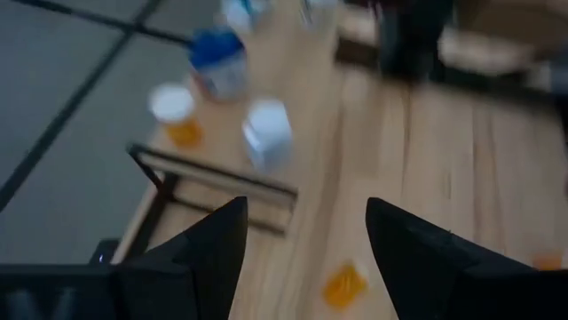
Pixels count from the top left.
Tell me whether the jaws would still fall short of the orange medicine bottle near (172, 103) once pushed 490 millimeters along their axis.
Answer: nope
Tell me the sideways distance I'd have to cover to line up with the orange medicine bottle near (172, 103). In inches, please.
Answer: left 5.3
